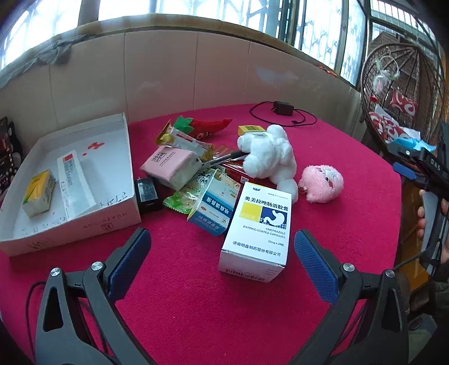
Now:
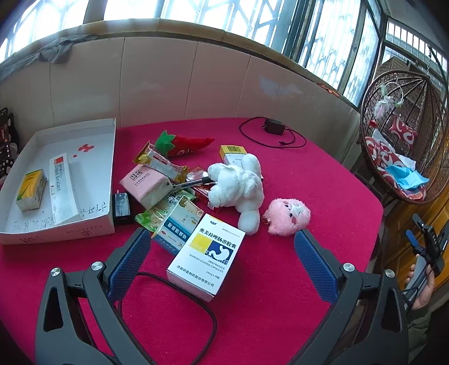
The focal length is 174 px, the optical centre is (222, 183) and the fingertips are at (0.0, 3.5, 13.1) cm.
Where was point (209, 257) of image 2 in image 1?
[265, 225]
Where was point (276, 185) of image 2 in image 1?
[301, 158]
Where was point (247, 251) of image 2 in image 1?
[293, 221]
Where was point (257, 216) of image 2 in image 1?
[295, 184]
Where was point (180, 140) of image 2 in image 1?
[198, 123]
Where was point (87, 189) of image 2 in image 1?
[103, 183]
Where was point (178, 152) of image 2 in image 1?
[197, 135]
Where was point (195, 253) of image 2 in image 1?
[249, 223]
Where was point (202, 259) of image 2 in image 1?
[258, 229]
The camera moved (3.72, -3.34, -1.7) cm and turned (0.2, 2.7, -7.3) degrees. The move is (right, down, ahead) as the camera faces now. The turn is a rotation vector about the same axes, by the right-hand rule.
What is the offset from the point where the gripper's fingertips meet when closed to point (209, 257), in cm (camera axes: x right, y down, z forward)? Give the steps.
Same point in image 1: (265, 225)
Lens distortion: small
Corrected for the turn = (265, 225) rotated by (-0.2, -2.7, 7.3) degrees = (251, 230)
Disparity in x = 251 - 209 = 42 px
Pixels from centre = 251 - 222 = 29 px
Depth = (focal length * move right - pixels from centre * move ahead) / disparity = (174 * 3.72 - 29 * (-1.7)) / 42 = (647.28 - (-49.3)) / 42 = 696.58 / 42 = 16.6 cm
Right of the camera ≈ -1.3 cm
Down from the camera ≈ 7.6 cm
Offset = (right, down, depth) - fingertips = (-1.3, 7.6, 16.6) - (0.0, 3.5, 13.1) = (-1.3, 4.1, 3.5) cm
Would the fingertips close on that exact spot? no
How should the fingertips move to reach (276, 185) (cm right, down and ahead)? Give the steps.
Same point in image 1: (301, 158)
Lens distortion: too large to triangulate
Depth ≈ 35.5 cm
Right of the camera ≈ 11.5 cm
Down from the camera ≈ 0.3 cm
Offset = (right, down, depth) - fingertips = (11.5, 0.3, 35.5) - (0.0, 3.5, 13.1) = (11.5, -3.2, 22.4) cm
Would the fingertips close on that exact spot? no
